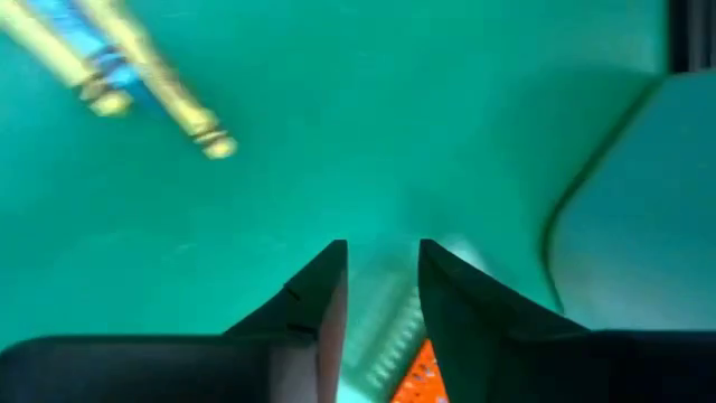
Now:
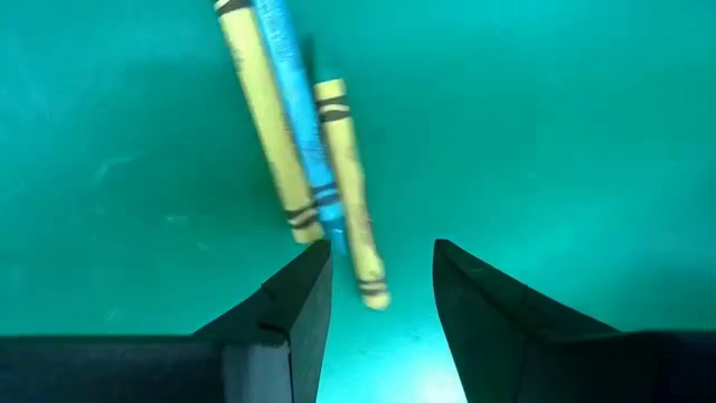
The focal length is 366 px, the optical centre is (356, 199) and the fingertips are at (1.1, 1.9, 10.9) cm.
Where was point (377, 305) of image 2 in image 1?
[219, 155]
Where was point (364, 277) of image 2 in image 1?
[196, 132]
